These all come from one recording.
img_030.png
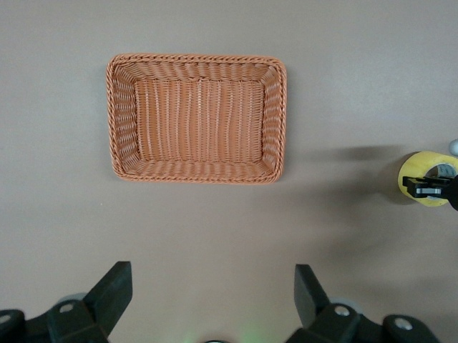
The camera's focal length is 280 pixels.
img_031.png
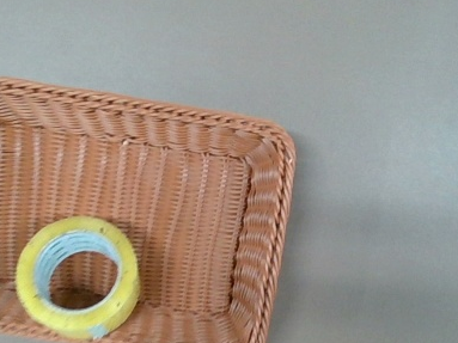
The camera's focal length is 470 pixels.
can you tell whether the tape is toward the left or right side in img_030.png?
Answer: right
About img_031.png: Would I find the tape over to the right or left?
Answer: left
